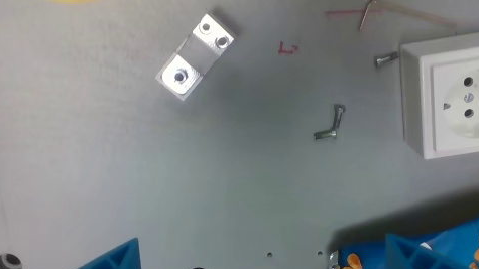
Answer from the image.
1. If this photo is mirrored horizontally, which side of the small metal bracket @ (195,56) will the bent screw @ (338,118) be on, left or right?
(a) left (b) right
(a)
2. To shift the view from the bent screw @ (338,118) toward the small metal bracket @ (195,56), should the camera pan left or right?
(a) left (b) right
(a)
